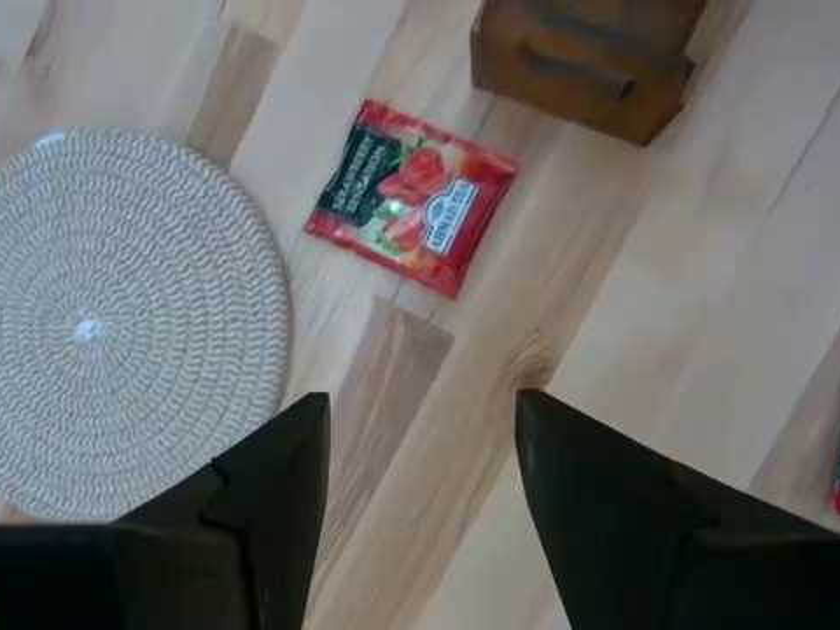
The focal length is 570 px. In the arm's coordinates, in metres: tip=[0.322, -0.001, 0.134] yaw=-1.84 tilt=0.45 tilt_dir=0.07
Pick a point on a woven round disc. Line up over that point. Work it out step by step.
Woven round disc: at (111, 324)
Spot straight below the gripper: (450, 388)
Offset right in the image: about -0.161 m
Offset up in the image: about 0.029 m
Image right, in the arm's axes = (cos(yaw), sin(yaw)) = (cos(-1.84), sin(-1.84)) = (-0.266, -0.964)
Image up, in the arm's axes = (-sin(yaw), cos(yaw)) = (0.964, -0.266)
Move = offset right * image right + offset up * image up = -0.161 * (-0.266, -0.964) + 0.029 * (0.964, -0.266) = (0.071, 0.147) m
Target = tip + move = (0.322, -0.001) + (0.071, 0.147) = (0.393, 0.146) m
Length of the move = sqrt(0.071^2 + 0.147^2) = 0.163 m
Lined up already (within 0.02 m)? 0.163 >= 0.02, so no
